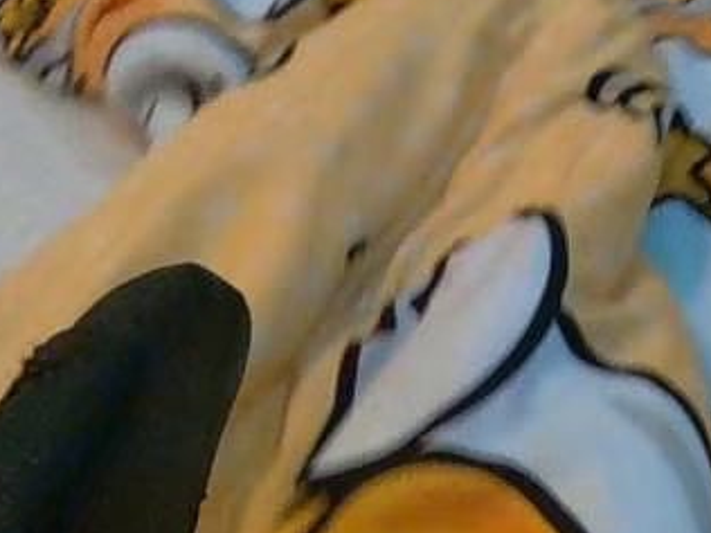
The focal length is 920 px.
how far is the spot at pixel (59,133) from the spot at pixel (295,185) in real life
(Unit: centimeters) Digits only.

29.8

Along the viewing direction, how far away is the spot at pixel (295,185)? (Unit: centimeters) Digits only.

32.8

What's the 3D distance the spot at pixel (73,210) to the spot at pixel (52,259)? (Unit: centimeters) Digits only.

14.2

